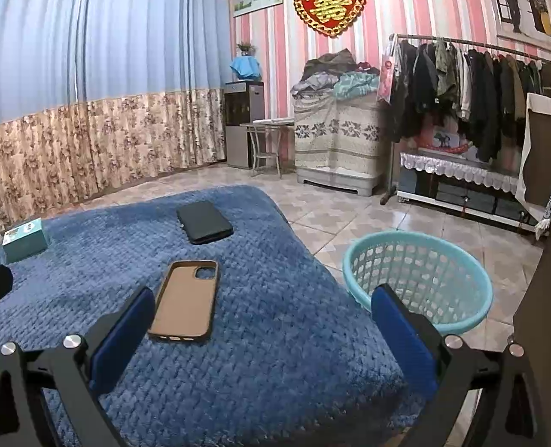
[request] Of the surface at (359, 260) and the surface at (343, 84), is the latter farther from the camera? Reply YES or NO.
[reply] YES
[request] Who is nearer to the camera, the surface at (208, 98) or the black case at (203, 222)?
[reply] black case at (203, 222)
[request] the camera and the surface at (189, 92) less than 20 ft apart? Reply YES or NO.
[reply] YES
[request] Which sits in front relative to the camera, the surface at (226, 96) or the surface at (41, 222)?
[reply] surface at (41, 222)
[request] Is it the surface at (144, 181) or the teal basket at (417, 270) that's closer to the camera?
[reply] teal basket at (417, 270)
